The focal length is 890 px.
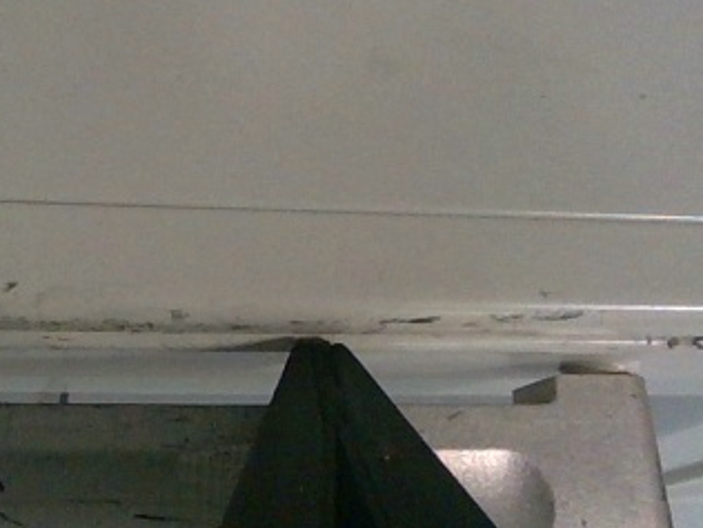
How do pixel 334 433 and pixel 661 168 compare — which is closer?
pixel 334 433

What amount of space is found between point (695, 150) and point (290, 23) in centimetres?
4.8

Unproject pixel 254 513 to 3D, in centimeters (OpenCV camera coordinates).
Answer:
(-0.8, 2.0, 7.5)

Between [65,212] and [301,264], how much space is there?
0.024 m

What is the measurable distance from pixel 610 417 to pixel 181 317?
5.8cm

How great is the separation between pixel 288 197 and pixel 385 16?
2.5 cm

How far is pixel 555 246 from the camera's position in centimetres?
9.8

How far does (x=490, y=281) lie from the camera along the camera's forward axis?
94mm

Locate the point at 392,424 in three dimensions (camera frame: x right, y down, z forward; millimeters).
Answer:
(3, 15, 85)

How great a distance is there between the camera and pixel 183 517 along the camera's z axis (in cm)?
9.5

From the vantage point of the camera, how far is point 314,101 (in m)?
0.094

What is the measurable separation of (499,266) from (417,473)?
0.025 metres

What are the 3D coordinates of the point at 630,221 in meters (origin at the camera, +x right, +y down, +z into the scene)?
(0.030, -0.005, 0.102)

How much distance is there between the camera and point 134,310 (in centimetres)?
8.4

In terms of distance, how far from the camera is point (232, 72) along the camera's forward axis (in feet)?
0.302

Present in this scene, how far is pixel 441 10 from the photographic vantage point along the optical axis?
0.333 feet

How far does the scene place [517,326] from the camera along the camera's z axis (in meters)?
0.098

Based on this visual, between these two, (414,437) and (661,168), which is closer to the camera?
(414,437)

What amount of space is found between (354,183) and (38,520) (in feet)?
0.156

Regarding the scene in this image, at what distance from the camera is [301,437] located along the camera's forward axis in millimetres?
83
